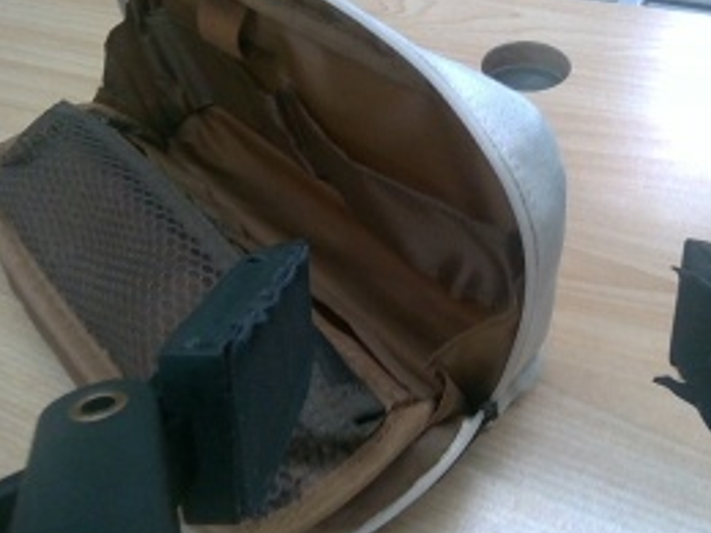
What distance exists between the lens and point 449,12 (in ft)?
1.206

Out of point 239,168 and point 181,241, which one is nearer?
point 181,241

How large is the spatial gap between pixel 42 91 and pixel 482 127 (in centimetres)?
32.4

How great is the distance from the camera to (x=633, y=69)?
30.5 cm

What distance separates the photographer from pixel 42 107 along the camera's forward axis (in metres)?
0.357

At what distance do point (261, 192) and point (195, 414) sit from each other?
0.210 m

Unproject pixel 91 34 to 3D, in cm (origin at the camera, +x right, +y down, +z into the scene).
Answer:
(-16.8, -15.1, 40.6)

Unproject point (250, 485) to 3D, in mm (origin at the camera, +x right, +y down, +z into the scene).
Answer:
(-12, 27, 76)

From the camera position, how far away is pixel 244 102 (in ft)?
0.863

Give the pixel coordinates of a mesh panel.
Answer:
(88,211)

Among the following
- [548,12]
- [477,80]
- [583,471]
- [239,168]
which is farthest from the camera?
[548,12]

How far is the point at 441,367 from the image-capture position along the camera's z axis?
0.159 meters

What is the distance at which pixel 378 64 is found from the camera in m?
0.157

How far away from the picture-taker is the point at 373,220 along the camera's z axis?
217 mm

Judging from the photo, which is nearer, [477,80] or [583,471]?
[477,80]

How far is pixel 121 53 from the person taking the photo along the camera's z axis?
272 millimetres

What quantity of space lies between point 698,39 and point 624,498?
0.273m

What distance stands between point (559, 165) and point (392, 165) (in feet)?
0.190
